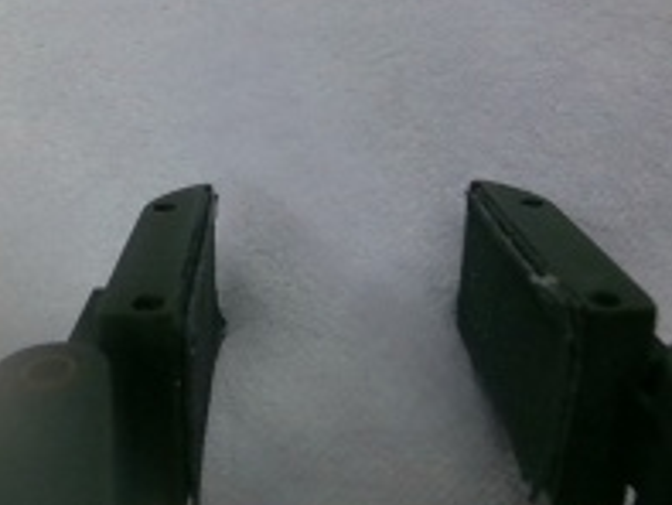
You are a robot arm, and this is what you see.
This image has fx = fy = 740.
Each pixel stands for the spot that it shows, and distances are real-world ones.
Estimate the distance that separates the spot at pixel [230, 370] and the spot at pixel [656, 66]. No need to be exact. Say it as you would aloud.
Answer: Ten centimetres.
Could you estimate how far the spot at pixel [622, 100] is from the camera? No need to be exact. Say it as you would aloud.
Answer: Fifteen centimetres.
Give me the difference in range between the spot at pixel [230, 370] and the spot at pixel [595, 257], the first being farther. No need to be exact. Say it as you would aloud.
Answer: Five centimetres.
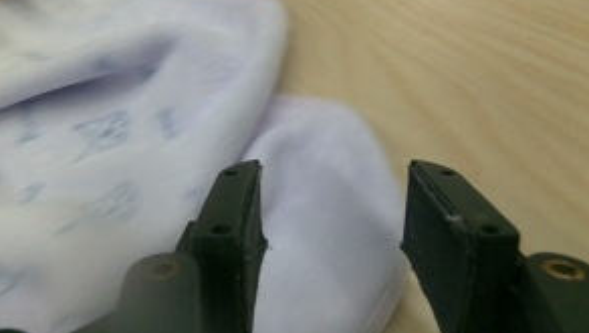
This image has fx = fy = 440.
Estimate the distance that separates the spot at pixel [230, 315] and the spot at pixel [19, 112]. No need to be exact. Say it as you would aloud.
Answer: Seventeen centimetres.
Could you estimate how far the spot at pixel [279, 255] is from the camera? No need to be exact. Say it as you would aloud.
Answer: Twelve centimetres.
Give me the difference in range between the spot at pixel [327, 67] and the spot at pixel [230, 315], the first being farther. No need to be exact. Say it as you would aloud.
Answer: Eleven centimetres.
